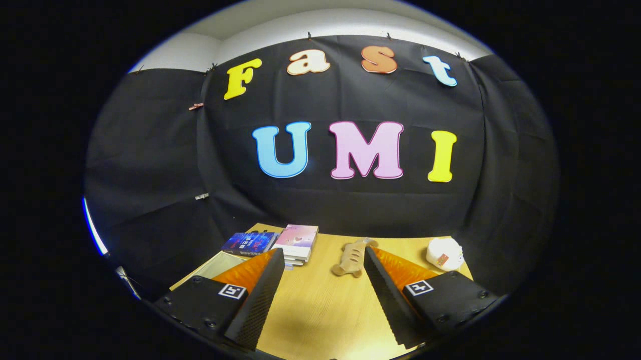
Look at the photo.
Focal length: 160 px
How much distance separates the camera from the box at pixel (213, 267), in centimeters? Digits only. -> 39.5
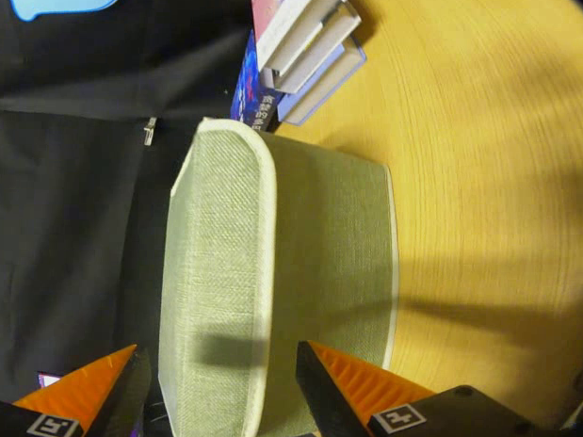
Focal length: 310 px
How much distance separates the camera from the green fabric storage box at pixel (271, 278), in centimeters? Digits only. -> 17.7
